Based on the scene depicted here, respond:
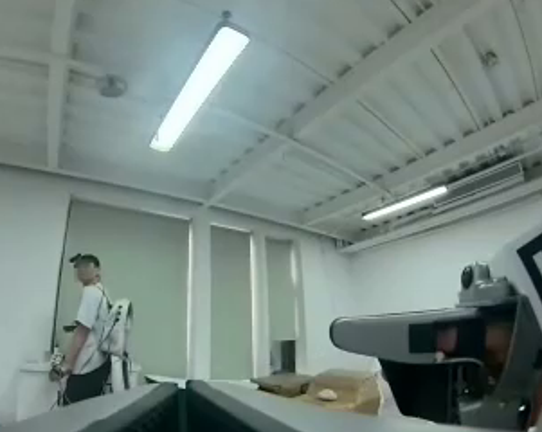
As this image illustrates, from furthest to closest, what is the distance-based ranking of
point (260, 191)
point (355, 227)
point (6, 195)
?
1. point (355, 227)
2. point (260, 191)
3. point (6, 195)

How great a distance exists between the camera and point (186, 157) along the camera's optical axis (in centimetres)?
275.9

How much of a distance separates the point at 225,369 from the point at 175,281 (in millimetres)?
1291

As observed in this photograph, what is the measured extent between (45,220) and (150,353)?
186.9 centimetres

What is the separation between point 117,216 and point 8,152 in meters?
1.419

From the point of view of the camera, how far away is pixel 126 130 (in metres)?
2.208

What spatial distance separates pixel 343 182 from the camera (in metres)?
3.673

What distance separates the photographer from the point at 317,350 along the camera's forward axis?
162.59 inches

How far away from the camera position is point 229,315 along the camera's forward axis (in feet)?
10.914

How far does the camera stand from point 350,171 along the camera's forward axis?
3.204 metres

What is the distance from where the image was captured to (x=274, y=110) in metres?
2.352

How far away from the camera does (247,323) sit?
349.7cm

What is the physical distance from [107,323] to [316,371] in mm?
3507

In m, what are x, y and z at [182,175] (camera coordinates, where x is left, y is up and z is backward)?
(1.011, 0.495, -3.078)

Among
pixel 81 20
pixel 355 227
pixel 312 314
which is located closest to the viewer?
pixel 81 20

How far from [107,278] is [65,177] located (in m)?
1.254

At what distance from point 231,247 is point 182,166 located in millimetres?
1335

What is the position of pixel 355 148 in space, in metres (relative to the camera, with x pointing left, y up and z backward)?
(-0.916, 0.713, -3.015)

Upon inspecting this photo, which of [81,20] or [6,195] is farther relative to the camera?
[6,195]

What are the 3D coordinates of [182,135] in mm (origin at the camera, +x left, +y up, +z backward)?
(794, 777, -2441)

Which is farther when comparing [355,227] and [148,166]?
[355,227]

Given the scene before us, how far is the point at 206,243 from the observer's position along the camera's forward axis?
335.6cm

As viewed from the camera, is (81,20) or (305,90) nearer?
(81,20)
